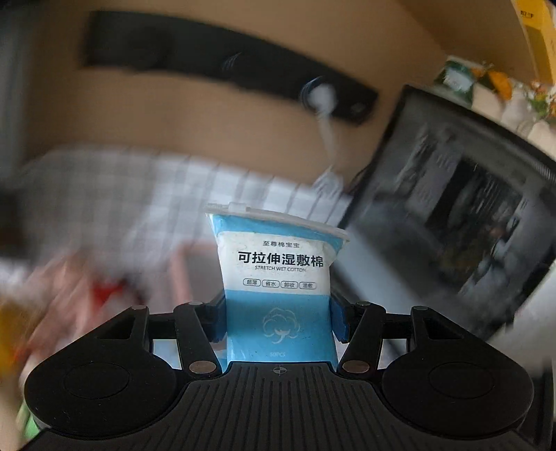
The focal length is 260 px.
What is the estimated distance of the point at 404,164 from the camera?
15.25 inches

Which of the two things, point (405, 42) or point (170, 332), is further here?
point (405, 42)

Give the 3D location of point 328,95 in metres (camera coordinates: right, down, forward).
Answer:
(0.070, -0.194, 0.341)

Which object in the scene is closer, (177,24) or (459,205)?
(177,24)

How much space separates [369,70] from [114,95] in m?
0.406

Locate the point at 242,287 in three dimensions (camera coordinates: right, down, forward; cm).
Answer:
(-1.8, 2.7, 11.8)

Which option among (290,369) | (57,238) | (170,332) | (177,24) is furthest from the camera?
(57,238)

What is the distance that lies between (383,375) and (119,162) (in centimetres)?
38.3

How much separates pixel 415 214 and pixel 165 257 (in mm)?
404

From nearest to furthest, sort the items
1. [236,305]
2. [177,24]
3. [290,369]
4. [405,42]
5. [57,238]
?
[290,369] < [236,305] < [177,24] < [57,238] < [405,42]

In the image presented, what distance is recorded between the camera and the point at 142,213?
1.139 ft

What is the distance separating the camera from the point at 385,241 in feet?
1.394

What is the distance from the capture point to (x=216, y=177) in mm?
375

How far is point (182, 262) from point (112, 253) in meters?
0.110

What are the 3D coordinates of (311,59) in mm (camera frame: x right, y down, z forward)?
(46, -255, 330)

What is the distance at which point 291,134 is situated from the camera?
1.337ft

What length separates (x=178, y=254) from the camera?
1.210 ft

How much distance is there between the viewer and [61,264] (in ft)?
0.852

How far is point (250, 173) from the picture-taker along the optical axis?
0.405m

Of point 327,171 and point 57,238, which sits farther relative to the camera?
point 327,171

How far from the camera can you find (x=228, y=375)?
0.190ft

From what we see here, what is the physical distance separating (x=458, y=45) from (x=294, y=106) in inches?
15.52

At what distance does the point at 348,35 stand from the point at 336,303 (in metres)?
0.418
